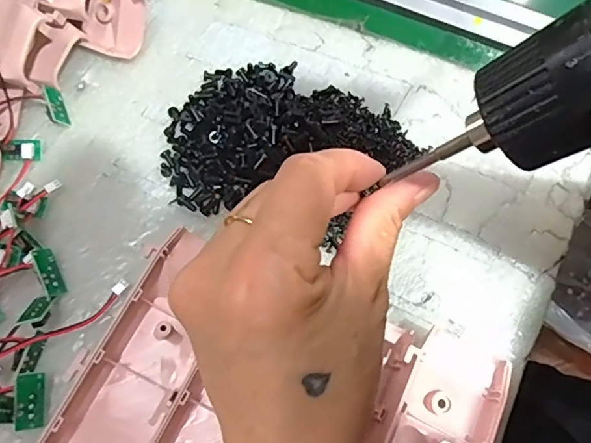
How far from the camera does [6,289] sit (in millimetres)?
309

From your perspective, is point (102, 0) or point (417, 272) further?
point (102, 0)

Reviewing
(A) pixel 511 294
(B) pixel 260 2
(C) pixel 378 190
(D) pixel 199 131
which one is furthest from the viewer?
(B) pixel 260 2

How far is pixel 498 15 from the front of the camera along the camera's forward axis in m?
0.385

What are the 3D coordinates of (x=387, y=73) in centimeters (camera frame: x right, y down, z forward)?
(6.5, -10.6, 35.8)

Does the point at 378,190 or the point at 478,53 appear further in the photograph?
the point at 478,53

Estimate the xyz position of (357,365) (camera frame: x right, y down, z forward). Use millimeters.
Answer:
(19, 43, 151)

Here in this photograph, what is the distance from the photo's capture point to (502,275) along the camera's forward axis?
30.0 centimetres

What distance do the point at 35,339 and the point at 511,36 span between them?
383mm

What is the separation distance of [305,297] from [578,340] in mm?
736

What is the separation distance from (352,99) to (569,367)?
2.277 ft

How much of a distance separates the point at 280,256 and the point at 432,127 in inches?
9.46

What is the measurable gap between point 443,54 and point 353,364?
290 millimetres

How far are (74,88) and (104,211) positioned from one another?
0.104 metres

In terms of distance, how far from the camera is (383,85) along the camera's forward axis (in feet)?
1.165

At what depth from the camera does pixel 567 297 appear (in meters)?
0.947

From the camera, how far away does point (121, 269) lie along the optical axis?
0.310 meters

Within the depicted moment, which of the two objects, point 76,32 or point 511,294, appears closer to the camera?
point 511,294

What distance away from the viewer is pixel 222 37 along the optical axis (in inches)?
14.68

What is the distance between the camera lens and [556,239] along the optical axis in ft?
1.023

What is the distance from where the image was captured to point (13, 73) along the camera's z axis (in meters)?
0.316

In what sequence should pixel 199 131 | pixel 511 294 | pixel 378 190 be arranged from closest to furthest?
pixel 378 190
pixel 511 294
pixel 199 131

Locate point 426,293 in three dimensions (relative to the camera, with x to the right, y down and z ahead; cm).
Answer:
(7.8, 4.3, 29.8)
